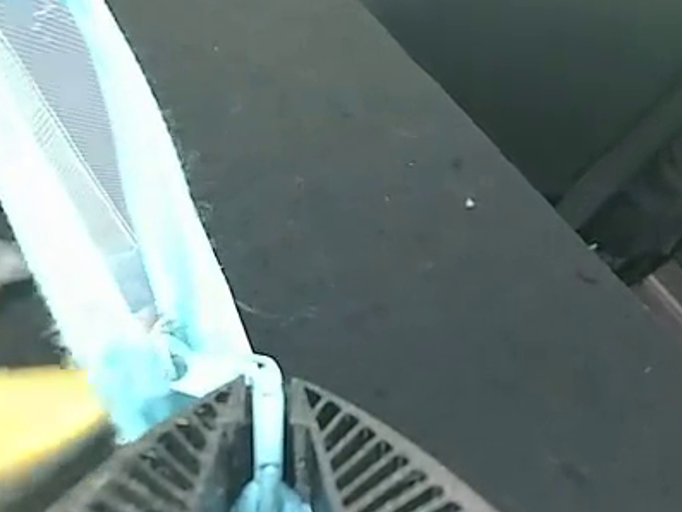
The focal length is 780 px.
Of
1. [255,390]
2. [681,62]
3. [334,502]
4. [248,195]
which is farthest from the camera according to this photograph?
[681,62]

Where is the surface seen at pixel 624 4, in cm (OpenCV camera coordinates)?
(27.3, -24.3, 76.4)

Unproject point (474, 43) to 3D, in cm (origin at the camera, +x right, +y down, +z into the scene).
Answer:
(14.8, -23.4, 86.8)

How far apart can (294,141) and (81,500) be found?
1.181 feet

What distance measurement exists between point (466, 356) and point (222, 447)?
0.31 meters

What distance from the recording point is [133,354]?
0.13 m

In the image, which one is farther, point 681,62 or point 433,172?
point 681,62

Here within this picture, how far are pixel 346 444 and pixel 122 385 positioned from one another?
46mm

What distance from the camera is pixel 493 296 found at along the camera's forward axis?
43.4 centimetres

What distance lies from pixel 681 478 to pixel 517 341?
109mm

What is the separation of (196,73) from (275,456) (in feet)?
1.17

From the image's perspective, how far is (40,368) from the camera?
1.041ft

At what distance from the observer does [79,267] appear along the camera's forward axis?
0.433 ft

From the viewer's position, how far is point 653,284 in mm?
1676

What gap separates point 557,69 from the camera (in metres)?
0.84

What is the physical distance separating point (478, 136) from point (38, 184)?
0.40 metres

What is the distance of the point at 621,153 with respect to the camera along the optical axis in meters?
0.89

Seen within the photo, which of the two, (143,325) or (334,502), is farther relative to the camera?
(143,325)

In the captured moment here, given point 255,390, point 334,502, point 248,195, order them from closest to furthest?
point 334,502 → point 255,390 → point 248,195

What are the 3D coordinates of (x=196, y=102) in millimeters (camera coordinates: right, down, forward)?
(-80, -85, 431)

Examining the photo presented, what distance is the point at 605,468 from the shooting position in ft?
1.31

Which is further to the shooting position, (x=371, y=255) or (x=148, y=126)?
(x=371, y=255)

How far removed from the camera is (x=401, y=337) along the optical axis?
395 millimetres
